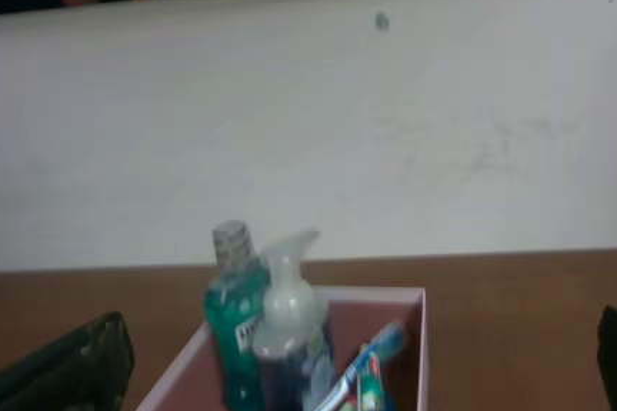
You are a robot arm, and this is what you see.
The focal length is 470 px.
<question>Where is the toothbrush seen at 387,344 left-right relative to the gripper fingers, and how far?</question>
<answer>3.1 cm to the right, approximately.</answer>
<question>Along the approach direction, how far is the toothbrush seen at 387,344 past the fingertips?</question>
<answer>Around 25.2 cm forward.</answer>
